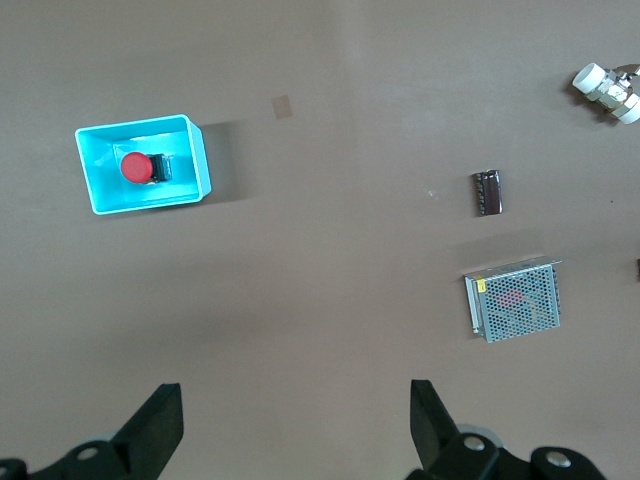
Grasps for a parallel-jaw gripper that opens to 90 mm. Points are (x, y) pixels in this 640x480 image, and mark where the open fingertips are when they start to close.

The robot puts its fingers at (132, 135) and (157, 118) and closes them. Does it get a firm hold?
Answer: No

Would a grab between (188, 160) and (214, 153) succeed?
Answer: Yes

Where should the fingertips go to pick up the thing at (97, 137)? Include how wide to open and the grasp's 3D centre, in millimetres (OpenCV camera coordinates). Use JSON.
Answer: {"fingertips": [[134, 116], [140, 140]], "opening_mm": 31, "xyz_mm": [-243, -152, 505]}

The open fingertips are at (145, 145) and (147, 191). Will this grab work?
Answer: Yes

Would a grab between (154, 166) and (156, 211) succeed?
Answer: No

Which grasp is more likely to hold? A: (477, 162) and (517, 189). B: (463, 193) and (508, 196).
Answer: B

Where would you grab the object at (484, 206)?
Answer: [[470, 194], [502, 190]]

